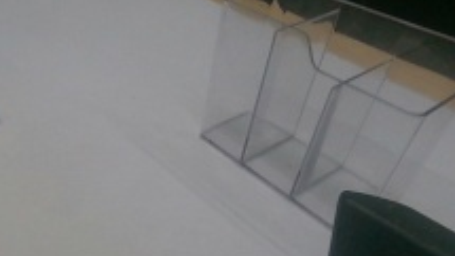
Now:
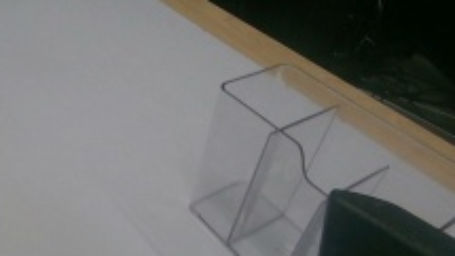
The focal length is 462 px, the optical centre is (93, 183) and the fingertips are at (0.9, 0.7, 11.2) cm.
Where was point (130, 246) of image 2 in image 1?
[145, 171]
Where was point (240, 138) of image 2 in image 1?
[244, 57]
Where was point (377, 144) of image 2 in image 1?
[379, 50]
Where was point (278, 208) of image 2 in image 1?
[286, 131]
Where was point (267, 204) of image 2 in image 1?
[275, 128]
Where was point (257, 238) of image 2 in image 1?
[269, 156]
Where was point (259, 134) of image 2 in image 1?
[264, 40]
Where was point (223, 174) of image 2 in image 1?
[229, 109]
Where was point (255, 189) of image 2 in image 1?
[262, 111]
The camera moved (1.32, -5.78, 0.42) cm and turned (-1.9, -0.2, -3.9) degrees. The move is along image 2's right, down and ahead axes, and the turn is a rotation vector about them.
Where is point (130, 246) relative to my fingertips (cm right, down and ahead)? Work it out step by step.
In image 1: (145, 171)
Lens distortion: small
Without the rotation = (145, 171) rotated by (1.9, 0.2, 3.9) degrees = (148, 159)
Shift in y = 159 - 246 = -87 px
Pixels from centre = 159 - 183 = -24 px
Depth = (focal length · move down - pixels from centre · move ahead) / shift = (462 · (-5.78) - (-24) · 0.42) / (-87) = (-2670.36 - (-10.08)) / (-87) = -2660.28 / (-87) = 30.6 cm
Right of the camera = (x - centre x) · depth / focal length = (130 - 93) · 30.6 / 462 = 2.5 cm
Down from the camera = (y - centre y) · depth / focal length = (246 - 183) · 30.6 / 462 = 4.2 cm
From the fingertips = (right, down, depth) - fingertips = (2.5, 4.2, 30.6) - (0.9, 0.7, 11.2) = (1.6, 3.5, 19.4) cm
Between the fingers? no
